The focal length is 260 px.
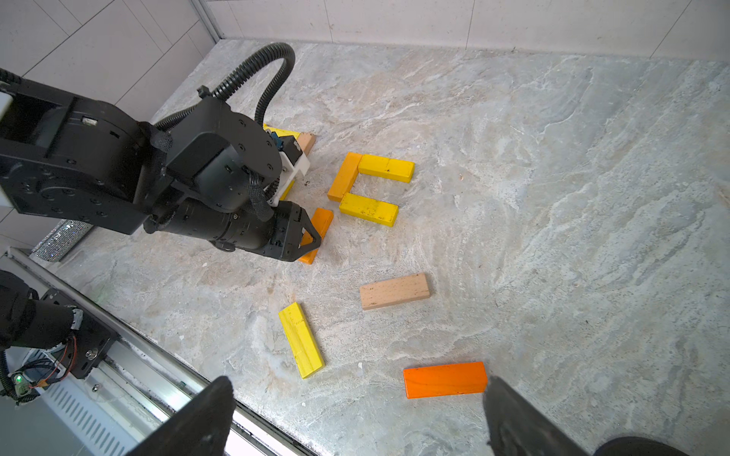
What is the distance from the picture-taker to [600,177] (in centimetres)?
36.0

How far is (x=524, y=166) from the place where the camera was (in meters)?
0.391

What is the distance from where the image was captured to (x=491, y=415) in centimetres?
8.7

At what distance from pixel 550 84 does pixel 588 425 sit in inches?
18.97

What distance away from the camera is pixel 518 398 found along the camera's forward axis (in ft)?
0.260

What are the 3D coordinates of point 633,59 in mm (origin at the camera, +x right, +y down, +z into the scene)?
(475, -290, 435)

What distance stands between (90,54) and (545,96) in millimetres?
948

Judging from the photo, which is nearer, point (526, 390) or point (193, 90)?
point (526, 390)

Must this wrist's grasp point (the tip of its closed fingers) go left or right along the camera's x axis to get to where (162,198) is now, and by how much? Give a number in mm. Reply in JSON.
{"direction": "left", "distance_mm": 163}

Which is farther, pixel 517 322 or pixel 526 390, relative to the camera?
pixel 517 322

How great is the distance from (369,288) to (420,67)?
1.497ft

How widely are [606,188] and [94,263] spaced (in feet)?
2.818

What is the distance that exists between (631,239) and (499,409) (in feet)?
1.272

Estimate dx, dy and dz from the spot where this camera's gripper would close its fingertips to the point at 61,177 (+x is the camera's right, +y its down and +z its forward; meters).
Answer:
(-0.199, -0.092, 0.078)

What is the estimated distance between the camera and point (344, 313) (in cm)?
35.1

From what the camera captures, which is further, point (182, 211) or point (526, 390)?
point (526, 390)

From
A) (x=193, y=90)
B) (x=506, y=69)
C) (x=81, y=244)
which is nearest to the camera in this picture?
(x=506, y=69)

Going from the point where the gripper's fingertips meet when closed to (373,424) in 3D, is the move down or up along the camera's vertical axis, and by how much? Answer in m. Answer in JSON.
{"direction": "down", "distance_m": 0.145}

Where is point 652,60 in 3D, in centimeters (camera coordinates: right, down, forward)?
(49.8, -28.2, 42.7)

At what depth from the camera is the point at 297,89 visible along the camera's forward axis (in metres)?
0.587

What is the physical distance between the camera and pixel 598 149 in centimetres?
37.9

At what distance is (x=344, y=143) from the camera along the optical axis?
1.589ft

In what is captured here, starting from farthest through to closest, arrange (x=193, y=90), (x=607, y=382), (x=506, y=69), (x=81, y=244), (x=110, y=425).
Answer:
(x=193, y=90) → (x=81, y=244) → (x=506, y=69) → (x=110, y=425) → (x=607, y=382)

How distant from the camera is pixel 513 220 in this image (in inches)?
14.11

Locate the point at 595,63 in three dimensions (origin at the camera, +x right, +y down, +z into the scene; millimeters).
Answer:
(423, -292, 447)

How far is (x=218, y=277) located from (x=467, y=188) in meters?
0.417

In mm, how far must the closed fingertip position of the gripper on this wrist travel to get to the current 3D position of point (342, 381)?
250
